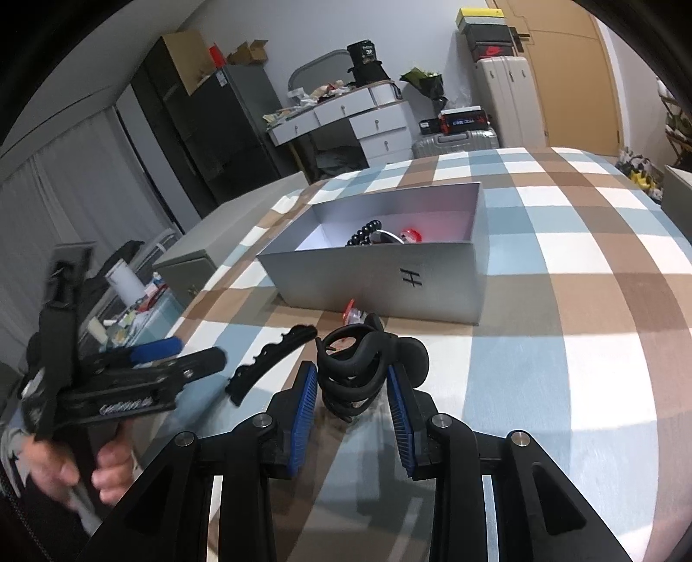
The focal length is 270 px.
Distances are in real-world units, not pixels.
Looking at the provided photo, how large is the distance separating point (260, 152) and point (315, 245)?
1880 millimetres

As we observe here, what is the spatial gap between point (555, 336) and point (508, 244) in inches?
4.35

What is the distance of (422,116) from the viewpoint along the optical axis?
154.7cm

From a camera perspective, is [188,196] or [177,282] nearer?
[177,282]

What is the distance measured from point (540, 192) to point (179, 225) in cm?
346.0

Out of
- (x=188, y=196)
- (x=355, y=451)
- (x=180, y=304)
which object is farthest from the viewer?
(x=188, y=196)

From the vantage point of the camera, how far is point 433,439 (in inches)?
2.82

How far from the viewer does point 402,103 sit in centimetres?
132.2

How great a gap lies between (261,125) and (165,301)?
1596 millimetres

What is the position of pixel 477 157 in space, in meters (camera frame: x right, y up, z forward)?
(0.239, 0.274, 0.419)

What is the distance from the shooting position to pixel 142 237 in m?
2.41

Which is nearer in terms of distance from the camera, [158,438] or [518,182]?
[158,438]

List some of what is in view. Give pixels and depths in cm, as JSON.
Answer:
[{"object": "silver open box", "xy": [346, 277], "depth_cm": 19.1}, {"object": "long wavy black clip", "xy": [273, 359], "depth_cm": 20.7}]

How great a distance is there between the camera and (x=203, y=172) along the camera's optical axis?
2.05 metres

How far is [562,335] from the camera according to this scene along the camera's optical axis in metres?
0.13

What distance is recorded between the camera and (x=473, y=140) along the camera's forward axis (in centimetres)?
105.3

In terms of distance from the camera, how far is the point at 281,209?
0.55 m

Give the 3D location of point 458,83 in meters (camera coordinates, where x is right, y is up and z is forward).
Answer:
(0.743, 1.528, 1.303)
